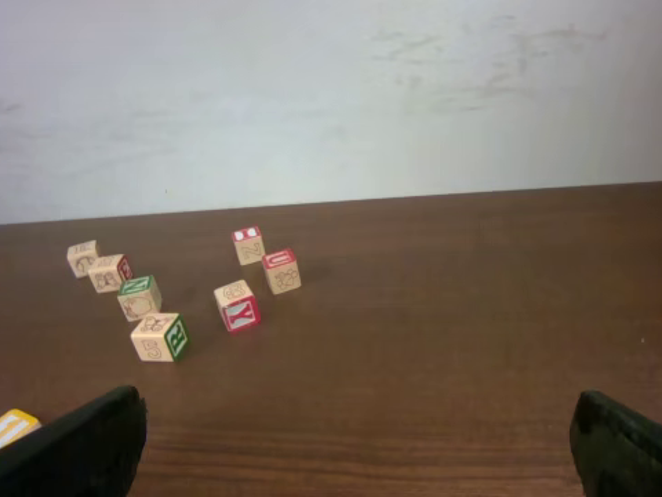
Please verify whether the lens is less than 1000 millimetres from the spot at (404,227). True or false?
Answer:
True.
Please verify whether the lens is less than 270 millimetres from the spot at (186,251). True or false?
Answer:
False.
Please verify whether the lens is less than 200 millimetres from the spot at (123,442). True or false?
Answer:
True.
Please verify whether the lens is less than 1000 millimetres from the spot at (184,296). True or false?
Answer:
True.
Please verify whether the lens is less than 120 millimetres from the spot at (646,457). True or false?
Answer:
True.
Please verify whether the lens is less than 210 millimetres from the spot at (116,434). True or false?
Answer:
True.
